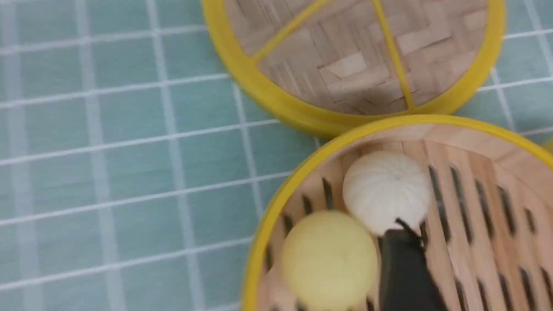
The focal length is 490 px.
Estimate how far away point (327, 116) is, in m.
0.331
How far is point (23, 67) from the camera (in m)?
0.341
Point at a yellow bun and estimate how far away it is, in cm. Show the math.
Location: (328, 252)
Edges: (287, 236), (371, 286)
Size in the image = sqrt((371 - 287)^2 + (286 - 236)^2) = 98 px
Real size: about 5.6 cm
Depth = focal length * real size / size in the image = 490 * 5.6 / 98 = 28.0 cm
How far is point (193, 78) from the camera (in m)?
0.350
